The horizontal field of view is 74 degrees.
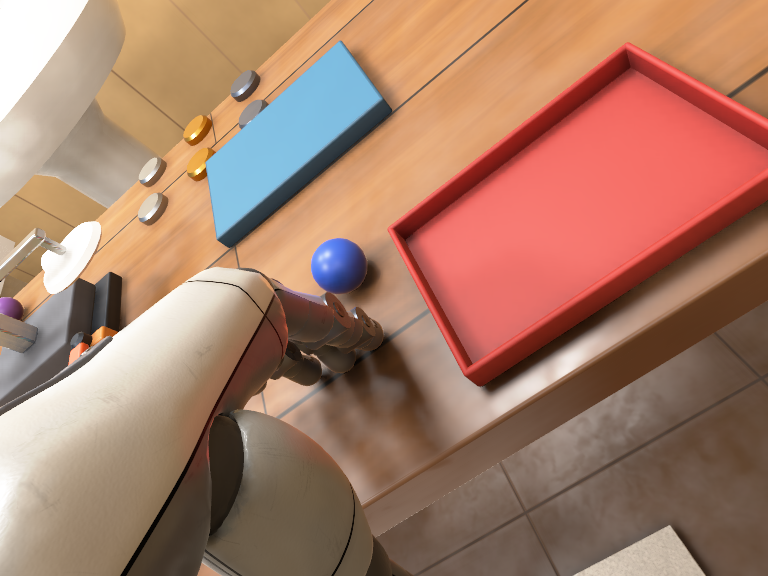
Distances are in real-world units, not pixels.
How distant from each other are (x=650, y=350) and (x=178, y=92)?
80.19 inches

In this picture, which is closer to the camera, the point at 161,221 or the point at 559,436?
the point at 161,221

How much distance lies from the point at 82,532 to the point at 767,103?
9.15 inches

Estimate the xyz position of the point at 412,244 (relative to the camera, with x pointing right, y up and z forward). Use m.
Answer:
(0.014, 0.021, 0.242)

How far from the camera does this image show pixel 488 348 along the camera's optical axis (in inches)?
7.63

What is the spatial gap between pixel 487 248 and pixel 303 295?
0.288ft

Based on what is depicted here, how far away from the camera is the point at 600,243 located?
18.8 cm

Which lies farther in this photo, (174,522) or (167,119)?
(167,119)

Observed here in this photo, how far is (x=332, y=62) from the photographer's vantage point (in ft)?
1.165

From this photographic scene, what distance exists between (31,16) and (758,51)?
1.051 meters

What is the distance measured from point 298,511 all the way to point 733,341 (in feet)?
3.217

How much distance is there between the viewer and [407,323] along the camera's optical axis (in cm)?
22.5

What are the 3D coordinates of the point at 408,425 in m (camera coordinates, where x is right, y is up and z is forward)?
(0.010, -0.055, 0.201)

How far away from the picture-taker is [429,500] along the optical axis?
213mm

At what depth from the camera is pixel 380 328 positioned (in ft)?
0.727

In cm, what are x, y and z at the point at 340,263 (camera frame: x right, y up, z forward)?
(-2.0, 1.1, 23.6)

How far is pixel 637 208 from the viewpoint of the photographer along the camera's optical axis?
187 mm

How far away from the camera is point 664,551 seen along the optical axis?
76.3 cm

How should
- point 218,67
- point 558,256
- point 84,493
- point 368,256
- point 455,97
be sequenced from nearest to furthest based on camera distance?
point 84,493 < point 558,256 < point 368,256 < point 455,97 < point 218,67

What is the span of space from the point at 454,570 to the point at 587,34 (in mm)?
947

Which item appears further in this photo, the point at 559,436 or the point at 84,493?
the point at 559,436

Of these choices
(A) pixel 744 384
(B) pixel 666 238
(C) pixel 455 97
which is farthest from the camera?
(A) pixel 744 384

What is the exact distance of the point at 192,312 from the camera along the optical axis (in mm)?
111
